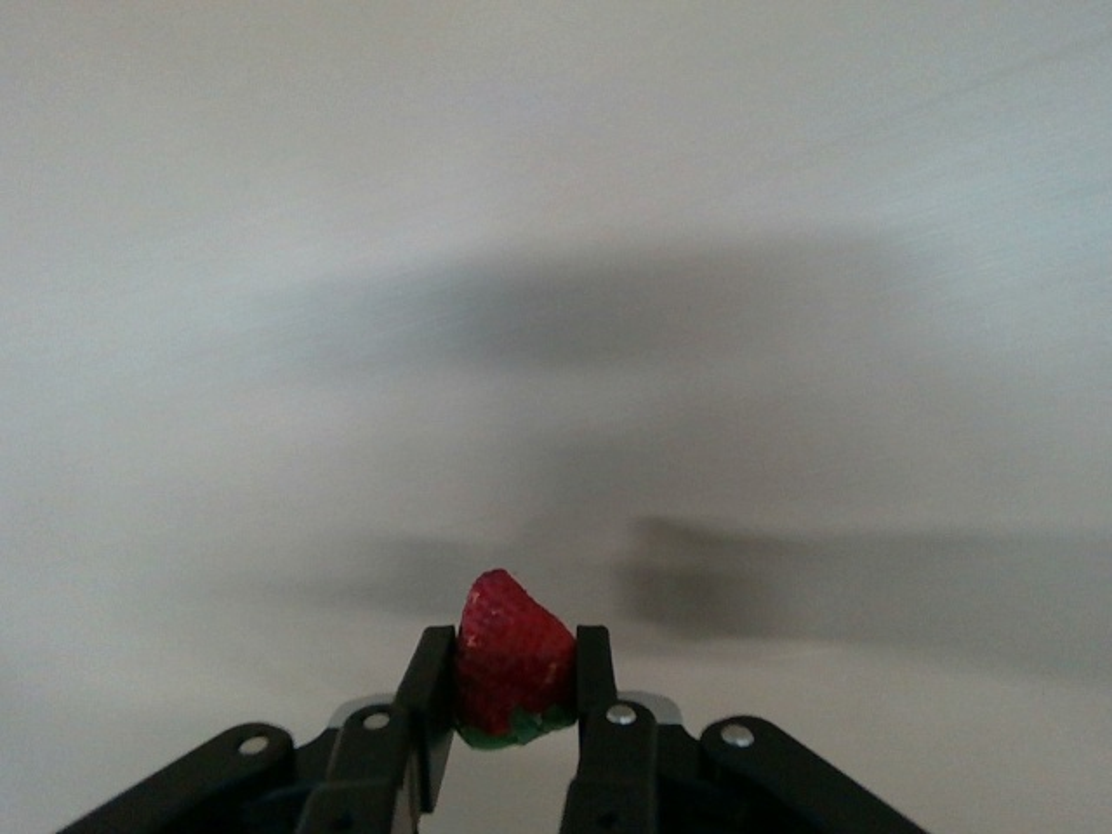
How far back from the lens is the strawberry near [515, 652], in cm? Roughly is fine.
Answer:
14 centimetres
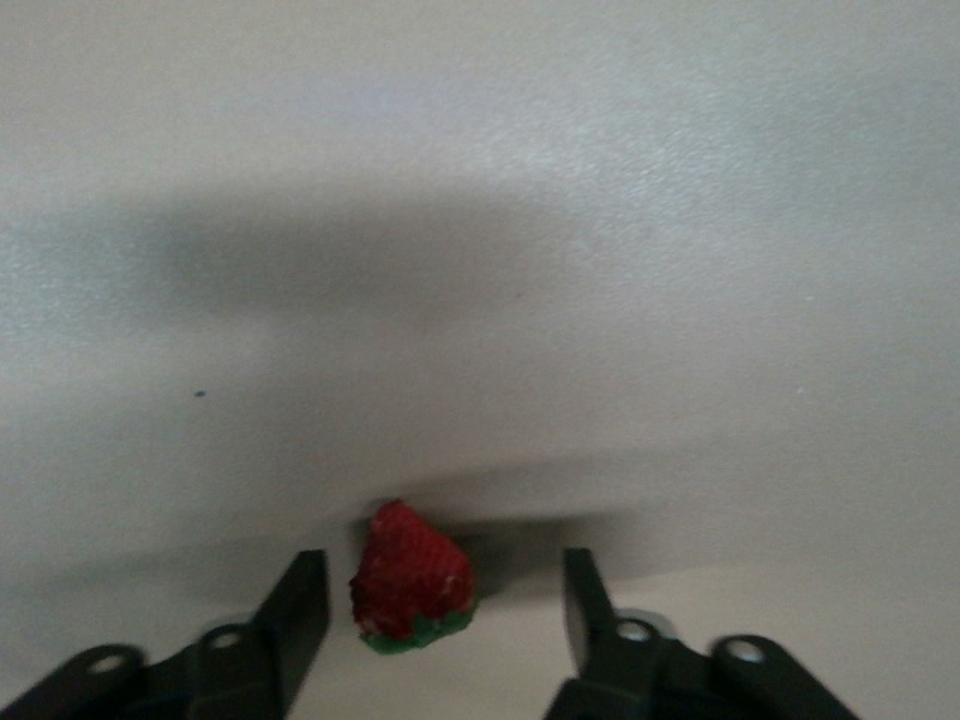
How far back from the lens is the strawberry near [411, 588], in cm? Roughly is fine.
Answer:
14 centimetres
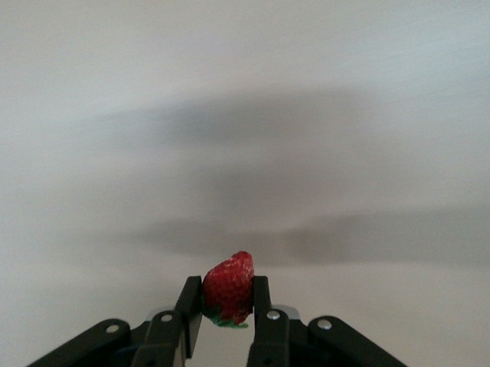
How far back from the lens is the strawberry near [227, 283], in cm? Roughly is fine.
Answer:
14 centimetres
